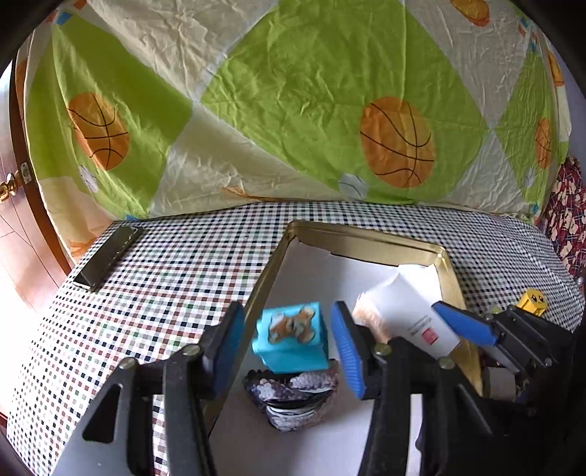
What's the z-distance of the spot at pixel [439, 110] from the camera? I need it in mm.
Its depth is about 253 mm.
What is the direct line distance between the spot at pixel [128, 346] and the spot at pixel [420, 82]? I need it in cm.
That's roughly 52.5 cm.
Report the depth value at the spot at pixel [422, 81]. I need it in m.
It's roughly 0.225 m from the lens.
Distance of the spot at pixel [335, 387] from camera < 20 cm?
yes
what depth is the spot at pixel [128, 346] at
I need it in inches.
It's 7.0 in away.
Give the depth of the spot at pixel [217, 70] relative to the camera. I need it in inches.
8.7 in, roughly.
